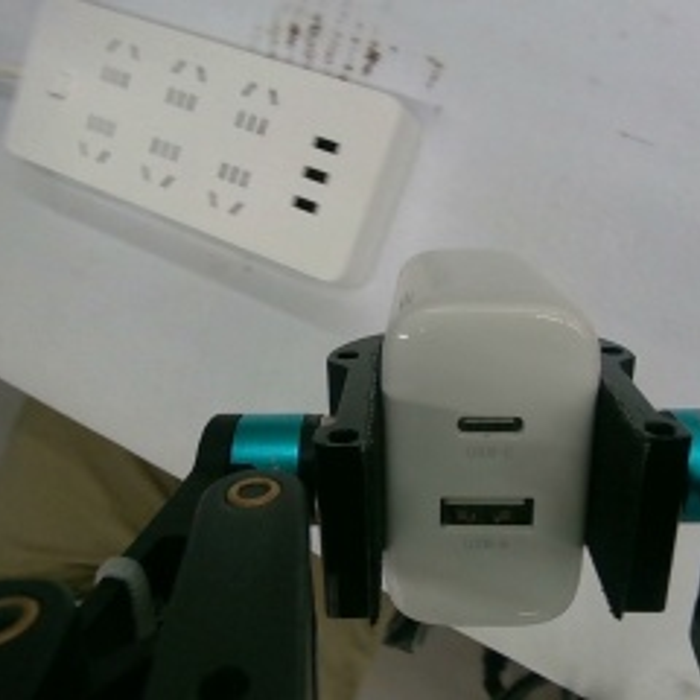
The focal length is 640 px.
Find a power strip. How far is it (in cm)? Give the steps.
Position in the image: (252, 147)
Endpoints: (181, 223), (238, 51)
Span in the image = sqrt((238 - 181)^2 + (223 - 51)^2) = 181 px
True span ≈ 8.5 cm
Distance = focal length * true span / span in the image = 640 * 8.5 / 181 = 30.1 cm
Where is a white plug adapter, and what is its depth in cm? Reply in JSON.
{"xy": [491, 354], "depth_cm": 8.5}
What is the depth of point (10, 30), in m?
0.373
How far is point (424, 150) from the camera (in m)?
0.298
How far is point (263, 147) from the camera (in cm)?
29.2
